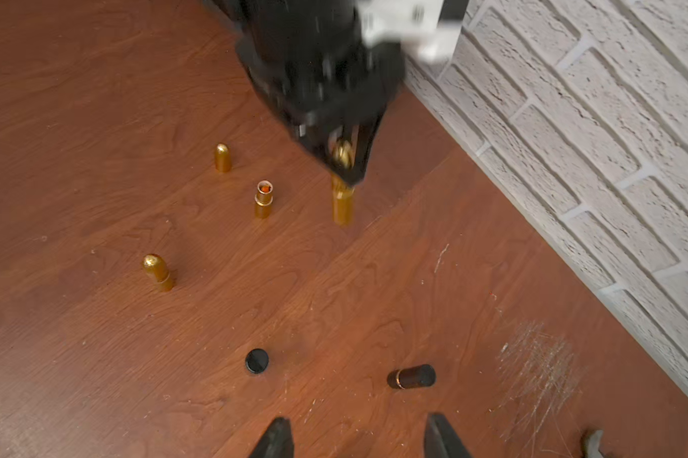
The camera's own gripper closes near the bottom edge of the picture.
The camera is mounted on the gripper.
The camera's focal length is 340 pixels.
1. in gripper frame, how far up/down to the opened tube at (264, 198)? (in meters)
For the arm to point straight at the opened tube at (264, 198), its up/down shift in the gripper's frame is 0.041 meters down.
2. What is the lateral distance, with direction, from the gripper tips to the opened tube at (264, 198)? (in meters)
For the opened tube at (264, 198): 0.119 meters to the left.
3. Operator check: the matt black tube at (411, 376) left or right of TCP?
Right, that's it.
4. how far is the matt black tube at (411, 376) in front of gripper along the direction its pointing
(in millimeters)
About 197 millimeters, forward only.
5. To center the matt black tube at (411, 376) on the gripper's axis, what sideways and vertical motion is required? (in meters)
The alignment correction needed for the matt black tube at (411, 376) in the gripper's frame is 0.045 meters to the right and 0.184 meters down.
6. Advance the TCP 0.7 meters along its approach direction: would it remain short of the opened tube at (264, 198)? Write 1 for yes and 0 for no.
0
